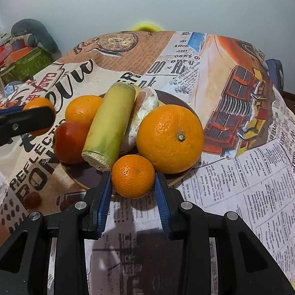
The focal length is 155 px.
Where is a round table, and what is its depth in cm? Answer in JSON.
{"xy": [261, 173], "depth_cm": 13.6}
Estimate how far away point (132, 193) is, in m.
0.11
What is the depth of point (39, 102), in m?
0.12
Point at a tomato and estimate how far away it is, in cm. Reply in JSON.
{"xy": [69, 142], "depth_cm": 15.1}
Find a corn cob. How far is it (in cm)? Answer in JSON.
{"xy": [113, 126], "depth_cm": 15.1}
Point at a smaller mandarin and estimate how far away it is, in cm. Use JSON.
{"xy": [133, 176], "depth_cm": 10.6}
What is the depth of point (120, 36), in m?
0.44
